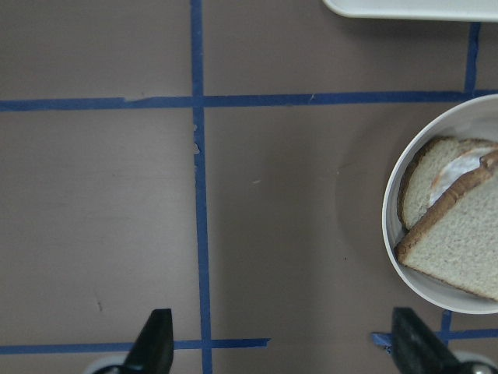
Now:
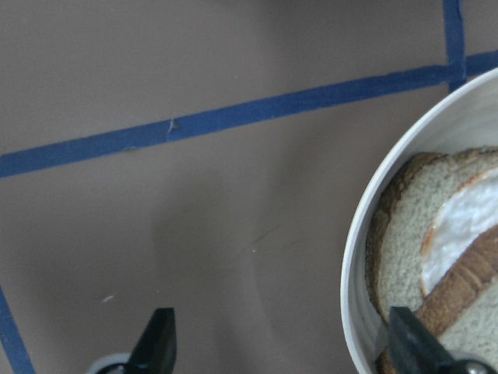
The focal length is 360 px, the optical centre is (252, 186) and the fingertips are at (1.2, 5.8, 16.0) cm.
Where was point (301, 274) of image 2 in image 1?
[360, 192]
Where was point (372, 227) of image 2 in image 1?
[406, 170]
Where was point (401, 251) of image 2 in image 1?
[420, 185]
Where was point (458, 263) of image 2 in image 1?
[449, 188]
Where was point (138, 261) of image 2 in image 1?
[276, 164]
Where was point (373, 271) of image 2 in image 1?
[403, 193]
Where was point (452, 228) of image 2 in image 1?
[450, 176]
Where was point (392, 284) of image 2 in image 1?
[412, 202]
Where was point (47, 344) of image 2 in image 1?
[218, 200]
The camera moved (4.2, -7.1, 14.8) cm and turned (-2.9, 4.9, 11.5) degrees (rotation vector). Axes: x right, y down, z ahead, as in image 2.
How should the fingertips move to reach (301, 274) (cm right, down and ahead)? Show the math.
Match in image 1: (360, 192)
Lens distortion: small
With the camera's turn undone = (360, 192) rotated by (2.9, -4.9, -11.5) degrees = (325, 156)
Shift in y = 156 - 274 = -118 px
Pixels from centre = 156 - 186 = -30 px
Depth = (focal length * move down - pixels from centre * move ahead) / shift = (360 * (-7.1) - (-30) * 14.8) / (-118) = (-2556 - (-444)) / (-118) = -2112 / (-118) = 17.9 cm
Right of the camera = (x - centre x) * depth / focal length = (301 - 252) * 17.9 / 360 = 2.4 cm
Down from the camera = (y - centre y) * depth / focal length = (274 - 186) * 17.9 / 360 = 4.4 cm
Offset = (right, down, depth) - fingertips = (2.4, 4.4, 17.9) - (1.2, 5.8, 16.0) = (1.2, -1.4, 1.9) cm
Between the fingers? no
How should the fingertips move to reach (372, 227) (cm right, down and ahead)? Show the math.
Match in image 1: (406, 170)
Lens distortion: small
With the camera's turn undone = (406, 170) rotated by (2.9, -4.9, -11.5) degrees = (364, 126)
Shift in y = 126 - 227 = -101 px
Pixels from centre = 126 - 186 = -60 px
Depth = (focal length * move down - pixels from centre * move ahead) / shift = (360 * (-7.1) - (-60) * 14.8) / (-101) = (-2556 - (-888)) / (-101) = -1668 / (-101) = 16.5 cm
Right of the camera = (x - centre x) * depth / focal length = (372 - 252) * 16.5 / 360 = 5.5 cm
Down from the camera = (y - centre y) * depth / focal length = (227 - 186) * 16.5 / 360 = 1.9 cm
Offset = (right, down, depth) - fingertips = (5.5, 1.9, 16.5) - (1.2, 5.8, 16.0) = (4.3, -3.9, 0.5) cm
Between the fingers? no
